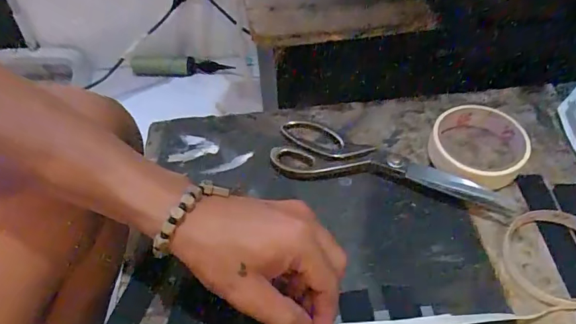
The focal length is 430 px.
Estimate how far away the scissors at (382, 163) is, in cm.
42.0
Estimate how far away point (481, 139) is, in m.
0.400
